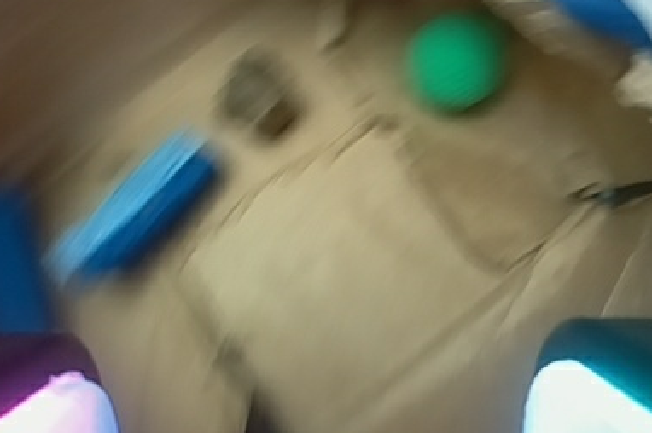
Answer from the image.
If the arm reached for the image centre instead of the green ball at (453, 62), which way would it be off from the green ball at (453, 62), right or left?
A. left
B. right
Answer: A
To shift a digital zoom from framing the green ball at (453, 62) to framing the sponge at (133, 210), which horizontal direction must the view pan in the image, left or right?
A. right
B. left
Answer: B
